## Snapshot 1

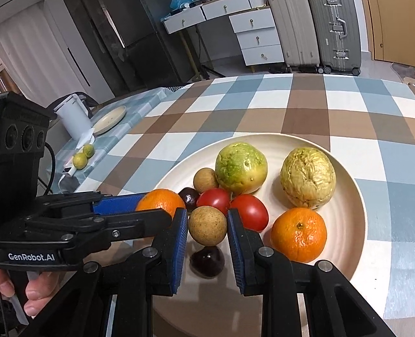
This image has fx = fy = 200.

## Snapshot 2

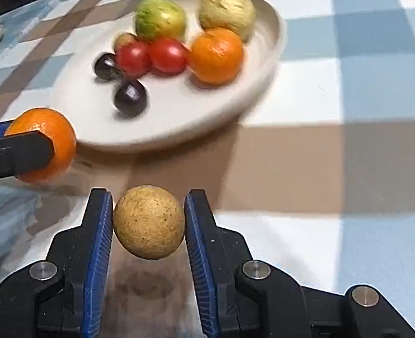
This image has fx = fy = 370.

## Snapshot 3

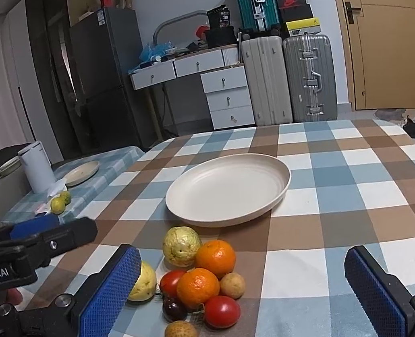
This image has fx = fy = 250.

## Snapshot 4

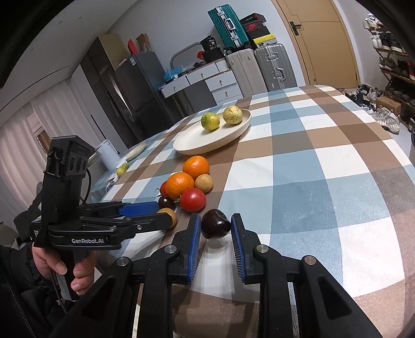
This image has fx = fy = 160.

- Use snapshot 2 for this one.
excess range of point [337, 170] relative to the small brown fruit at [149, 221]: 8.1 centimetres
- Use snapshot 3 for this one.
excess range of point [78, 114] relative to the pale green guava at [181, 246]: 235.7 centimetres
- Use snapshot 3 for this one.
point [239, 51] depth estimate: 180.6 centimetres
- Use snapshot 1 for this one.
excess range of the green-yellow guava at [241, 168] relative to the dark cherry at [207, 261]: 2.7 centimetres
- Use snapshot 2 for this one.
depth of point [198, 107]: 25.7 centimetres
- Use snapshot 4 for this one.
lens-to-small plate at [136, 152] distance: 97.4 centimetres
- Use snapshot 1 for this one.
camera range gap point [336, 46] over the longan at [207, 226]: 94.1 centimetres
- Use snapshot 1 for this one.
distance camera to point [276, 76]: 37.4 centimetres
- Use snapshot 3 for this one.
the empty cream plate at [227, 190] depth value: 41.3 centimetres
